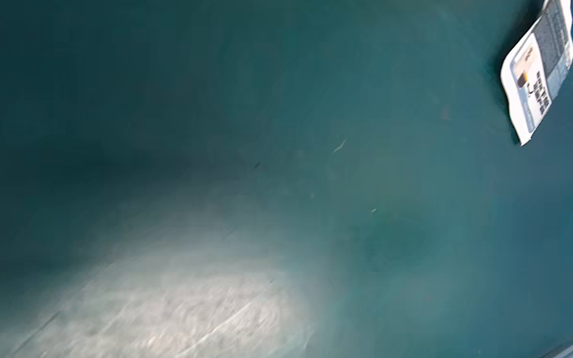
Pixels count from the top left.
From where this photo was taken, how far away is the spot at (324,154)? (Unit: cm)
about 19.5 centimetres
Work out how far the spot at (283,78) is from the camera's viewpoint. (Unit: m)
about 0.177 metres
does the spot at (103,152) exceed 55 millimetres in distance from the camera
yep
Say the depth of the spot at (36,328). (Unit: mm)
about 129 millimetres
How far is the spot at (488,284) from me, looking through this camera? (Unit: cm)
about 31.8 centimetres
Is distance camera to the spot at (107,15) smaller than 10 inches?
yep
